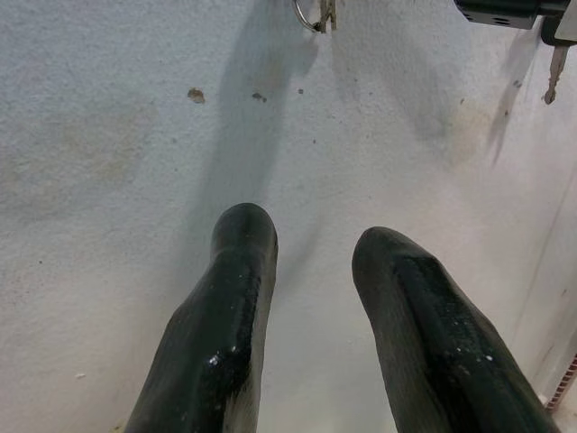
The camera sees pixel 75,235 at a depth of nineteen centimetres.
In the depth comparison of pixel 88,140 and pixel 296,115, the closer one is pixel 88,140.
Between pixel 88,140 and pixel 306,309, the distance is twenty-one centimetres.
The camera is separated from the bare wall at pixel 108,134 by eighteen centimetres.
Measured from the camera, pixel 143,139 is nineteen centimetres away.
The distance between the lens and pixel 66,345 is twenty-two centimetres.
